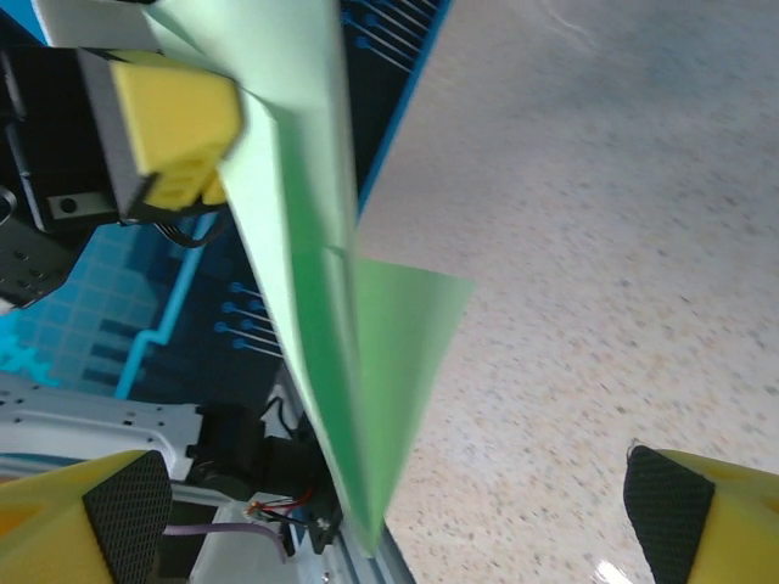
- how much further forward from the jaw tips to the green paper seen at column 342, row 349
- 53 mm
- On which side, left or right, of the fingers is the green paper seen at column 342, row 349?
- left
